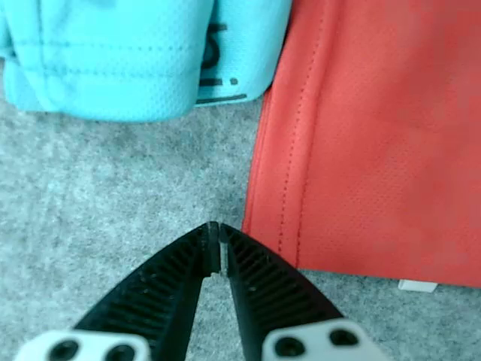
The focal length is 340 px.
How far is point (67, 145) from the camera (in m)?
0.126
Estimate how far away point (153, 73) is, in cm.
9.0
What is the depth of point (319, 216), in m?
0.126
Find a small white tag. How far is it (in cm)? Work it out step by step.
Location: (417, 286)
Edge pixels: (397, 284), (435, 288)
Apparent size = √((435 - 397)² + (288 - 284)²) = 38 px
Real size ≈ 1.5 cm
Depth = focal length · real size / apparent size = 340 · 1.5 / 38 = 13.4 cm
